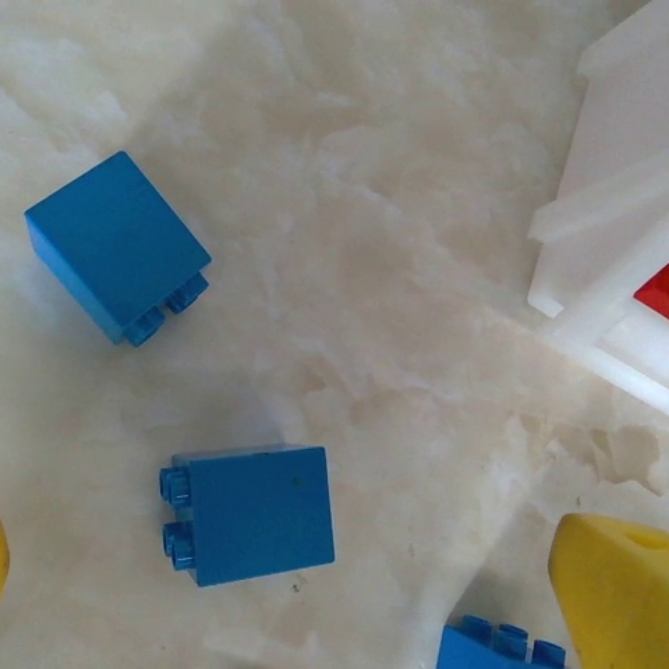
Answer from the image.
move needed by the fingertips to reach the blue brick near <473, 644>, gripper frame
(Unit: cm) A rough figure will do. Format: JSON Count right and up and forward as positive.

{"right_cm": 6, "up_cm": -10, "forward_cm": 5}

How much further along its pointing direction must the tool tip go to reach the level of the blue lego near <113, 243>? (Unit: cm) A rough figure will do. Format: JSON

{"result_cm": 7}

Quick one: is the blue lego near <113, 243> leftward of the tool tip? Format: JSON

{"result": true}

